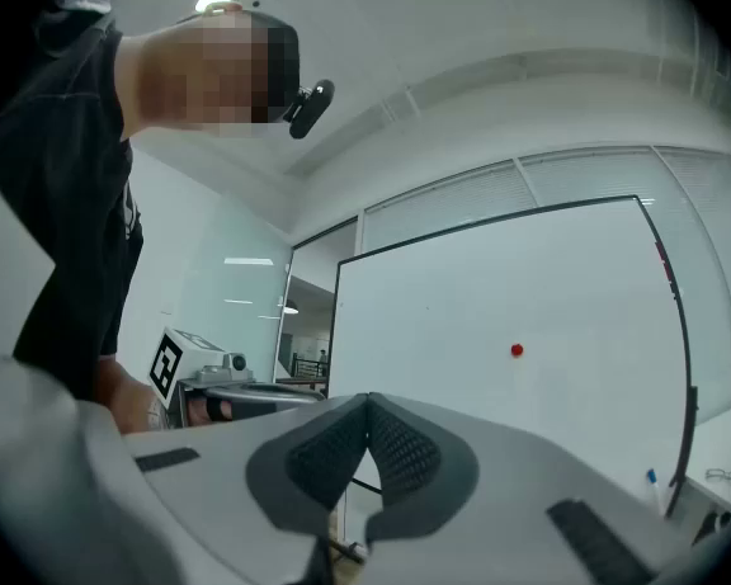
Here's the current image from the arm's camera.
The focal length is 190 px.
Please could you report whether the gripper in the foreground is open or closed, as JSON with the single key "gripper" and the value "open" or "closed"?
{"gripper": "closed"}
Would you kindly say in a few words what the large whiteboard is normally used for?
writing and drawing with markers
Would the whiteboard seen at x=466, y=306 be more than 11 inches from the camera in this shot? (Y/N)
Y
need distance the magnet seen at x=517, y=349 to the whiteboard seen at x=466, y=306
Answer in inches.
I get 7.1 inches.
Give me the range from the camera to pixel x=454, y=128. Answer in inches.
46.8 inches.
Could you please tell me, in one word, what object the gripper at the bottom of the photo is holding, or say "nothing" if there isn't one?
nothing
